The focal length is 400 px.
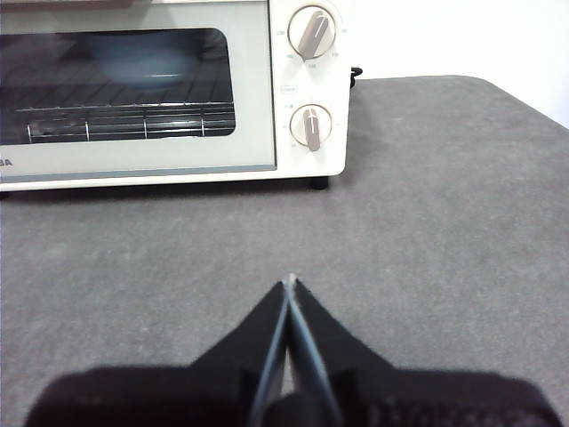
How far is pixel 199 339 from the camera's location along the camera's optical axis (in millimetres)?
253

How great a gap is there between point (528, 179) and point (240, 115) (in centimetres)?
31.1

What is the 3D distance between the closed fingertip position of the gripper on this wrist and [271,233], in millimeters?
214

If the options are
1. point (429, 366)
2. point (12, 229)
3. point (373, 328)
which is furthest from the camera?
point (12, 229)

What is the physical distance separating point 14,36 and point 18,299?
0.190 meters

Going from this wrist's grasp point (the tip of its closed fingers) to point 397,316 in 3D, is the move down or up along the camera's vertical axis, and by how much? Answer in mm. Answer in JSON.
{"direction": "down", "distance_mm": 44}

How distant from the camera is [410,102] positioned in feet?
2.062

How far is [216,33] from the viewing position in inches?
12.01

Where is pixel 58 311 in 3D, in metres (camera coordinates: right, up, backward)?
(-0.157, -0.067, -0.271)

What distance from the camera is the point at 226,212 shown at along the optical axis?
0.374 meters

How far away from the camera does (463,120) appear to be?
568 mm

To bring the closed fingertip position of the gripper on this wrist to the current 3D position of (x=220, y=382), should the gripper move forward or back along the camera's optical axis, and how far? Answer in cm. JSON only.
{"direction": "back", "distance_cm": 7.9}

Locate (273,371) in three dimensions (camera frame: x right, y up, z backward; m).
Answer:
(-0.004, -0.037, -0.094)

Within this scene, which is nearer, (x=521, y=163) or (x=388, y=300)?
(x=388, y=300)

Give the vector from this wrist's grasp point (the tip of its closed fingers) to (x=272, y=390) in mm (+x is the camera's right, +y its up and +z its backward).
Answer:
(-4, -16, 39)

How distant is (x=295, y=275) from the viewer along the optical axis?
0.996 ft

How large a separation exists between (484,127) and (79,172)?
494mm

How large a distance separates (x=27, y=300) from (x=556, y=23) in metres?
0.873

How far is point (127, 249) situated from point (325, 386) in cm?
28.7

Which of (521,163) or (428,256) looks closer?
(428,256)

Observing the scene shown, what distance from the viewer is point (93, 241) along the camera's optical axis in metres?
0.334

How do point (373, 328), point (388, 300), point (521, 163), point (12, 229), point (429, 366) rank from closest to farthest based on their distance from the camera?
point (429, 366), point (373, 328), point (388, 300), point (12, 229), point (521, 163)

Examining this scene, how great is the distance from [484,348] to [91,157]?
337 millimetres

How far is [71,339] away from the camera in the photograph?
25.2 cm

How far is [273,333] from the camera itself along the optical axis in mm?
93

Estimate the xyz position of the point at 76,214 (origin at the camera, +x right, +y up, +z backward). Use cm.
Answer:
(-19.6, -0.2, -36.6)

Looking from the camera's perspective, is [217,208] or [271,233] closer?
[271,233]
